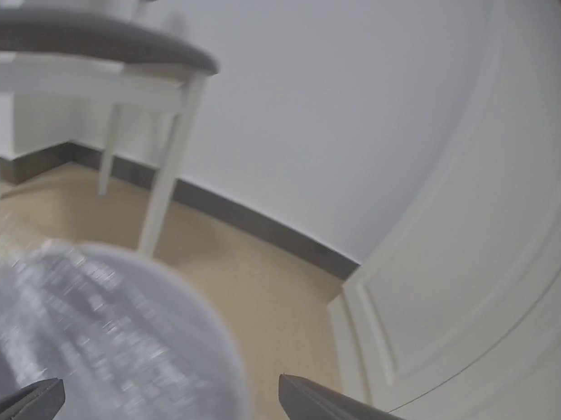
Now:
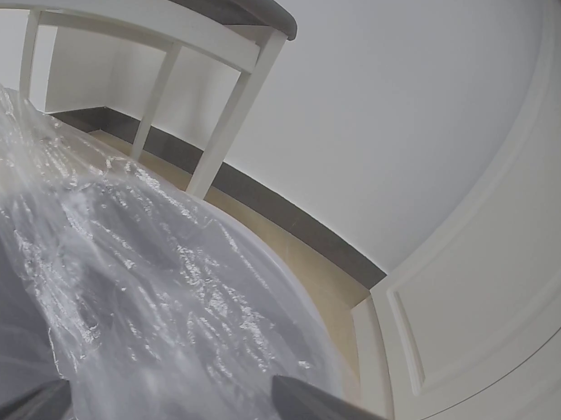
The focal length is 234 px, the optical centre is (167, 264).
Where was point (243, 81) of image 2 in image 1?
[177, 120]
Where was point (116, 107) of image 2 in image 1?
[80, 139]
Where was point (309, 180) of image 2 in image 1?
[271, 187]
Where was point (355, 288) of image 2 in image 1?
[331, 284]
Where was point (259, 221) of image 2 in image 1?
[228, 232]
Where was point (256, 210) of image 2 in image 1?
[224, 222]
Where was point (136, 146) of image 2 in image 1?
[102, 175]
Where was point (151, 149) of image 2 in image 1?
[118, 174]
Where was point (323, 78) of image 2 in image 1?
[271, 88]
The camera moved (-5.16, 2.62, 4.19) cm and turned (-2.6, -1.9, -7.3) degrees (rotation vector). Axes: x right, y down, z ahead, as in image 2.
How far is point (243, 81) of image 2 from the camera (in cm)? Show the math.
Match in image 1: (177, 120)
Lens distortion: too large to triangulate
Depth ≈ 25.3 cm
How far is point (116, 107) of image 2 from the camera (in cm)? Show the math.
Match in image 1: (80, 139)
Lens distortion: too large to triangulate
Depth ≈ 74.0 cm
